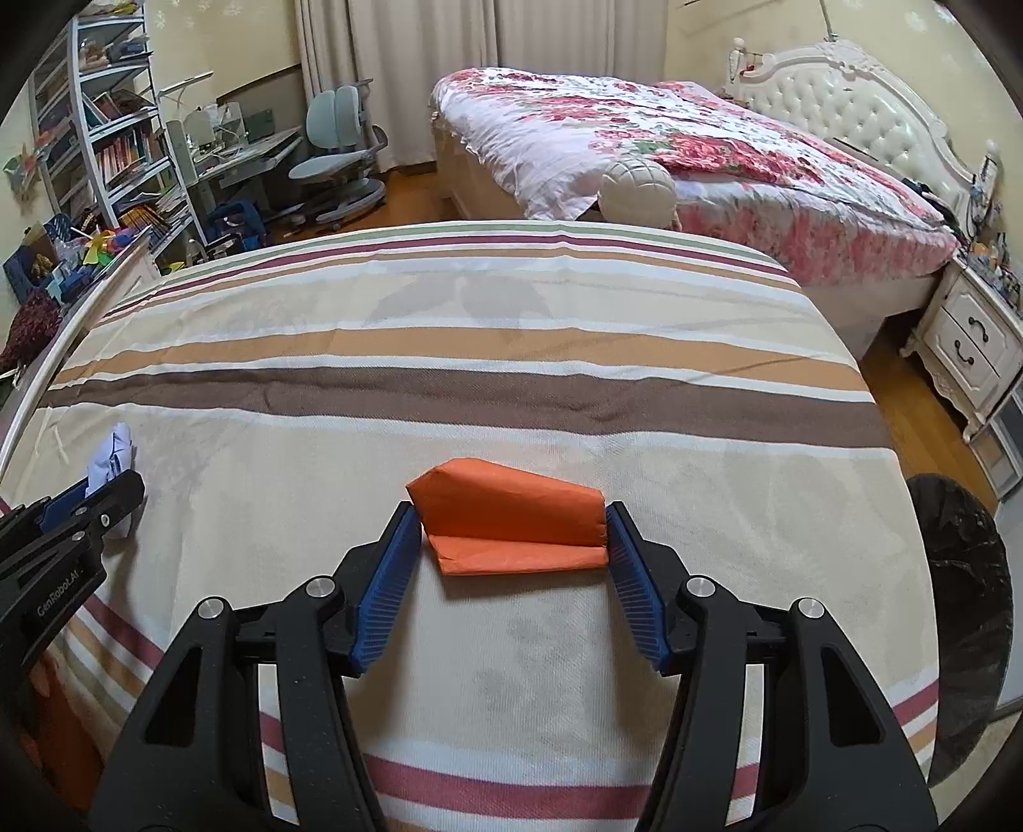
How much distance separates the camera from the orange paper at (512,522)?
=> It's about 11 centimetres away.
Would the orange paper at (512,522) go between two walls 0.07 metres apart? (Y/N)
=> Y
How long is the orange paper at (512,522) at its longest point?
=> I make the orange paper at (512,522) about 5 centimetres.
